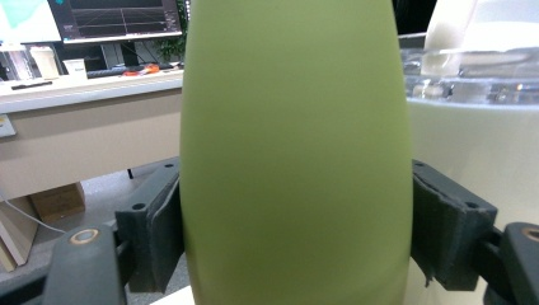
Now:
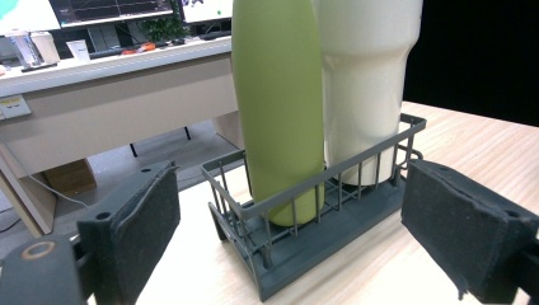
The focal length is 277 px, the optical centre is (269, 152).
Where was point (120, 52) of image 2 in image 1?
[121, 73]
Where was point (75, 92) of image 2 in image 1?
[67, 113]
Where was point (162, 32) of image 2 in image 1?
[173, 49]
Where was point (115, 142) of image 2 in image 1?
[106, 168]
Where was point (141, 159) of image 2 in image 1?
[137, 181]
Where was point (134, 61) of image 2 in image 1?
[132, 84]
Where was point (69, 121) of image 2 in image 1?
[57, 144]
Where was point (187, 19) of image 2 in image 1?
hidden
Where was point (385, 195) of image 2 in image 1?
out of view
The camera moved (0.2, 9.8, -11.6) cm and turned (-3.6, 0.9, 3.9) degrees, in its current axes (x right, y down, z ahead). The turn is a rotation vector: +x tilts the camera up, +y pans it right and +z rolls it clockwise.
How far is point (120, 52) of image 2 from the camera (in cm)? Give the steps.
In image 1: (121, 73)
Lens distortion: small
With the camera's turn undone = (121, 73) rotated by (3.6, -0.9, -3.9) degrees = (107, 64)
Disparity in x = 107 − 120 = -13 px
Pixels from centre = 107 − 269 = -162 px
Depth = (focal length × move right − pixels from centre × move ahead) ÷ disparity = (277 × 0.2 − (-162) × (-11.6)) ÷ (-13) = (55.4 − 1879.2) ÷ (-13) = -1823.8 ÷ (-13) = 140.3 cm
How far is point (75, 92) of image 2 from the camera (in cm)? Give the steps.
In image 1: (67, 113)
Lens distortion: small
With the camera's turn undone = (67, 113) rotated by (3.6, -0.9, -3.9) degrees = (55, 109)
Disparity in x = 55 − 75 = -20 px
Pixels from centre = 55 − 269 = -214 px
Depth = (focal length × move right − pixels from centre × move ahead) ÷ disparity = (277 × 0.2 − (-214) × (-11.6)) ÷ (-20) = (55.4 − 2482.4) ÷ (-20) = -2427 ÷ (-20) = 121.3 cm
